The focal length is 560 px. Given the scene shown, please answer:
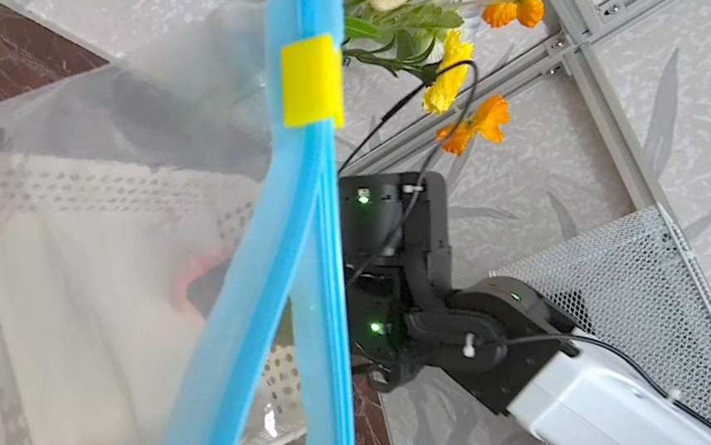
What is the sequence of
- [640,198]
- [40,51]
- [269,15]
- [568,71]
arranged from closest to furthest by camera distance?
[269,15], [40,51], [640,198], [568,71]

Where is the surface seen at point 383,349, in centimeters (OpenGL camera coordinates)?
(1.7, -8.4, -40.5)

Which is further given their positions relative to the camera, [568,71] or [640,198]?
[568,71]

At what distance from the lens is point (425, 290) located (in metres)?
0.397

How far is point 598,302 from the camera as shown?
0.785 m

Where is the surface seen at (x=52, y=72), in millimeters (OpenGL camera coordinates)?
(-308, 148, -534)

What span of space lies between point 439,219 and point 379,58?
291 mm

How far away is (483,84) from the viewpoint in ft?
3.115

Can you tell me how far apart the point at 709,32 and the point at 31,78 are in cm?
80.0

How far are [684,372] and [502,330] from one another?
1.486 ft

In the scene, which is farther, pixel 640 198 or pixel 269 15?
pixel 640 198

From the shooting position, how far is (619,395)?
0.365 metres

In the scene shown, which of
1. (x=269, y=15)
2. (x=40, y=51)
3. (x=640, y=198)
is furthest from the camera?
(x=640, y=198)

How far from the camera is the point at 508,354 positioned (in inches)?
14.70

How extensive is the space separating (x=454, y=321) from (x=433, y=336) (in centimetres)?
1.5

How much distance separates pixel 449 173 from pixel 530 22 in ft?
0.994

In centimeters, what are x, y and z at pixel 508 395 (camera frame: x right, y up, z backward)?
(8.8, -10.1, -37.5)

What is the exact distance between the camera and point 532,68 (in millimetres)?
922

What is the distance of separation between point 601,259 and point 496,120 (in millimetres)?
218

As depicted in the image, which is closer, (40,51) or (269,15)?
(269,15)

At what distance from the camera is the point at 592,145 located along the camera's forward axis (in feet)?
2.896

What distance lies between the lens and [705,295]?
0.738 meters

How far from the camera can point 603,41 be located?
91.2 cm
